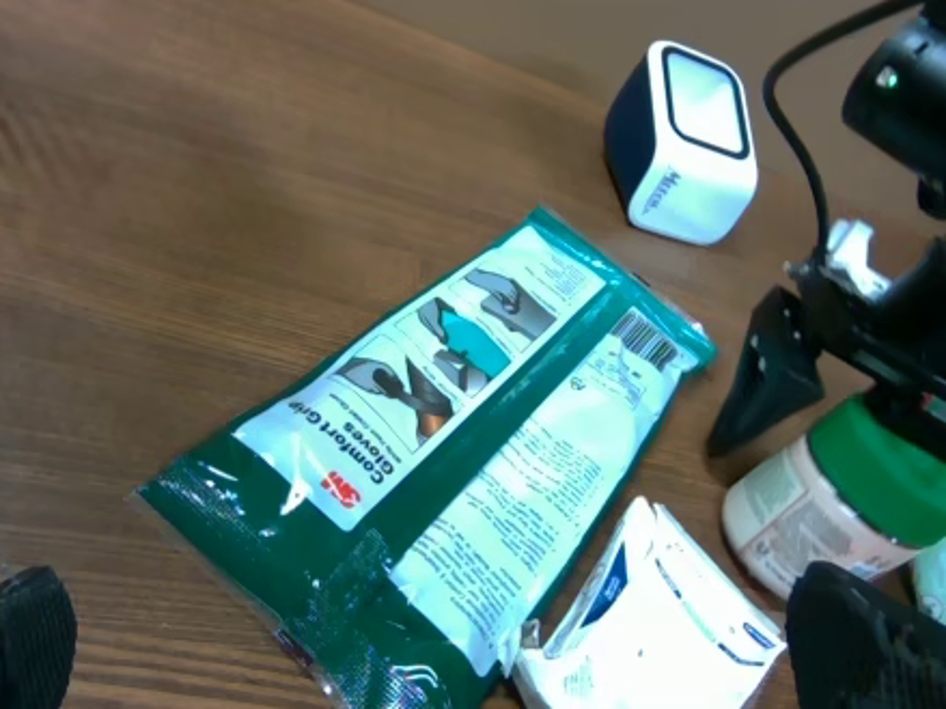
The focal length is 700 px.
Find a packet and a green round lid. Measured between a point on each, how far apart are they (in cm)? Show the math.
Packet: at (393, 498), depth: about 27.3 cm
Green round lid: at (914, 496), depth: about 28.5 cm
Difference in the image plane: about 21.4 cm
Depth difference = 28.5 - 27.3 = 1.2 cm
Distance = sqrt(difference in the image plane^2 + depth difference^2) = sqrt(21.4^2 + 1.2^2) = 21.4 cm
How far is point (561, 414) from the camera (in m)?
0.34
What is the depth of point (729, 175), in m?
0.48
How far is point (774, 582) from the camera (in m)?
0.33
